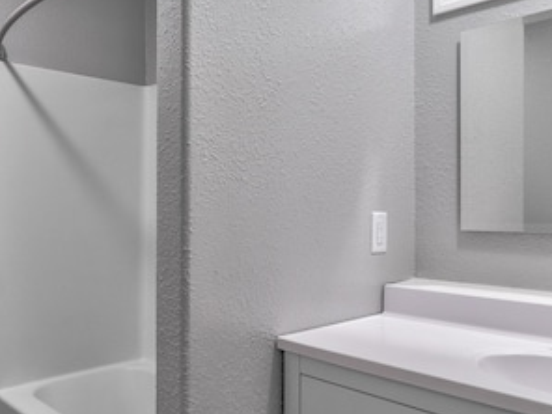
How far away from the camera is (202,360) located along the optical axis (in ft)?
3.66

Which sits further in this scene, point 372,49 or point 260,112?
point 372,49

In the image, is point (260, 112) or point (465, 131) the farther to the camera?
point (465, 131)

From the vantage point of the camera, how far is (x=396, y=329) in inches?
56.6

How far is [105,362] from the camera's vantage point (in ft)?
8.82

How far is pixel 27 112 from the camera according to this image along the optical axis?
2427mm

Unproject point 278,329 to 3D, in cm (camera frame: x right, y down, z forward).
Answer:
(0, 30, 129)

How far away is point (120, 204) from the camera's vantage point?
2.81m

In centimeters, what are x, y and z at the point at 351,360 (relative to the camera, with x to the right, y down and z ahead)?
(16, 33, 114)

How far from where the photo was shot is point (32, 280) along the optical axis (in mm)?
2436

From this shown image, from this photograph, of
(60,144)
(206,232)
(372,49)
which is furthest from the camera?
(60,144)

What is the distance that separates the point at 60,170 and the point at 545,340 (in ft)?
7.08

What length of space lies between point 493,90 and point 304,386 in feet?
3.42

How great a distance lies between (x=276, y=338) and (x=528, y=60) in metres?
1.07

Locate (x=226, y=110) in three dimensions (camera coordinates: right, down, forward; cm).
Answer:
(-11, -21, 116)

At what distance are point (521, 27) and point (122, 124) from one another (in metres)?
1.97

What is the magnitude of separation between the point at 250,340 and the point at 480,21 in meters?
1.19

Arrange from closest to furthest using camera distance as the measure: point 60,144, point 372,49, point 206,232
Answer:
point 206,232 < point 372,49 < point 60,144

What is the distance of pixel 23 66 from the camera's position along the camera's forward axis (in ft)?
8.00

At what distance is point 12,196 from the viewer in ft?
7.83

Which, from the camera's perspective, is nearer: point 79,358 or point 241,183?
point 241,183

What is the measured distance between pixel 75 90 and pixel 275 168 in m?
1.75

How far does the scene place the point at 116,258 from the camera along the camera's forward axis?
9.12 feet
